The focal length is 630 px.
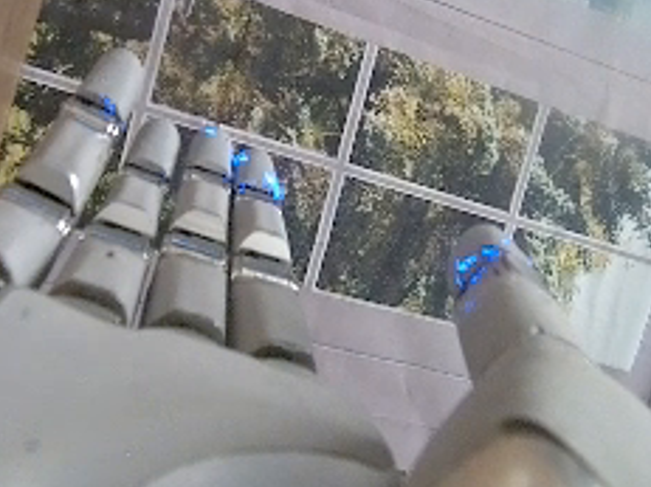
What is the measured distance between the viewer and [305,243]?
0.627 m

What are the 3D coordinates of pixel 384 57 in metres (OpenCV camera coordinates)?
(0.057, -0.171, 0.615)

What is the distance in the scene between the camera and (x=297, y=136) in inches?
23.79

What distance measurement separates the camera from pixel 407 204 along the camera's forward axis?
0.651 metres

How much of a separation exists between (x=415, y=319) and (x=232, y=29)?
33.1 centimetres

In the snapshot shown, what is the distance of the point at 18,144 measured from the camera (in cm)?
53.5

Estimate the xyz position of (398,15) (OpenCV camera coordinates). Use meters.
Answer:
(0.071, -0.209, 0.610)

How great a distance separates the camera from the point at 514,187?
2.233 ft

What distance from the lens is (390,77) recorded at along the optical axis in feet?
2.035

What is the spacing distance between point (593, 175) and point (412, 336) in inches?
10.02

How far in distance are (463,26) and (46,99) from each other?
0.407m

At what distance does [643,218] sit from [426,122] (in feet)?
0.912

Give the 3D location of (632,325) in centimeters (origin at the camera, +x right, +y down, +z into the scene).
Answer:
(34.4, 8.2, 75.2)

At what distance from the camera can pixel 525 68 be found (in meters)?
0.657

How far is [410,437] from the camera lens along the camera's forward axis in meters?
0.700

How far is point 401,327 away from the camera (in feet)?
2.210
